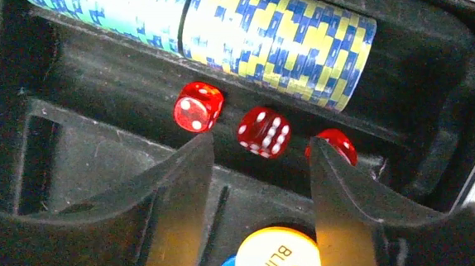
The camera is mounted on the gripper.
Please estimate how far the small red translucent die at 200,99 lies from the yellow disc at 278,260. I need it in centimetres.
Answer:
about 9.5 cm
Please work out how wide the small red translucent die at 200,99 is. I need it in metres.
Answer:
about 0.020 m
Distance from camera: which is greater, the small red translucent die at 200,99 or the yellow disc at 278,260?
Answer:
the yellow disc
